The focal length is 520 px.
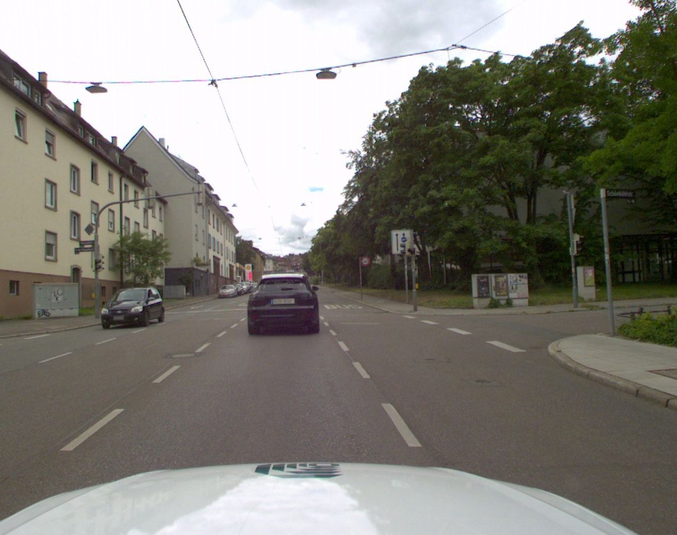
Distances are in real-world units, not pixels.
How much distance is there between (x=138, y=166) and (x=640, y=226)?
151 feet

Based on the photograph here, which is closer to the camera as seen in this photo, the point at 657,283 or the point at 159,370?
the point at 159,370

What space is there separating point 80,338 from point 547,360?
1223 centimetres

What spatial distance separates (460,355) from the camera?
31.2 ft

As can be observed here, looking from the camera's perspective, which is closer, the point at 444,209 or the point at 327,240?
the point at 444,209

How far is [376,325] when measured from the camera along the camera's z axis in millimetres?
15839

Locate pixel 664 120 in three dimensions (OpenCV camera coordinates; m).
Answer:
(6.63, -2.98, 11.35)

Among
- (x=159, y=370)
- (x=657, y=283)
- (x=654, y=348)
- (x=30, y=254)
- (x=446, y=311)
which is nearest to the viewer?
(x=159, y=370)

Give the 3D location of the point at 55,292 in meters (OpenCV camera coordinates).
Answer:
(-13.50, 1.19, 23.20)

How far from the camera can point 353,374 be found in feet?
25.9

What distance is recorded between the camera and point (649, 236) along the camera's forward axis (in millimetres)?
41849

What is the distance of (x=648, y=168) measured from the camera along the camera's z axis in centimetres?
1203

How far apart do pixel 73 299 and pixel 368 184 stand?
2160cm

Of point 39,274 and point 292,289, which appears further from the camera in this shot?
point 39,274

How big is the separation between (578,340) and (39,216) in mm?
26415

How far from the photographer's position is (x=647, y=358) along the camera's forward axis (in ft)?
26.9

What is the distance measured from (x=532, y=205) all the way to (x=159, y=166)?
124 feet

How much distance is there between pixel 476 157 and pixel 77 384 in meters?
25.0

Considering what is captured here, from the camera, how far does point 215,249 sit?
68.7m

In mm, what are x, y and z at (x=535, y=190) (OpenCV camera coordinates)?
(11811, -4619, 32822)

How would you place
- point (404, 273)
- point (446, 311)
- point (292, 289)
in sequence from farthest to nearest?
point (404, 273)
point (446, 311)
point (292, 289)

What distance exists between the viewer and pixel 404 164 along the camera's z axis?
31.2m

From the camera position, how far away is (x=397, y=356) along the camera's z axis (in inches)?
381
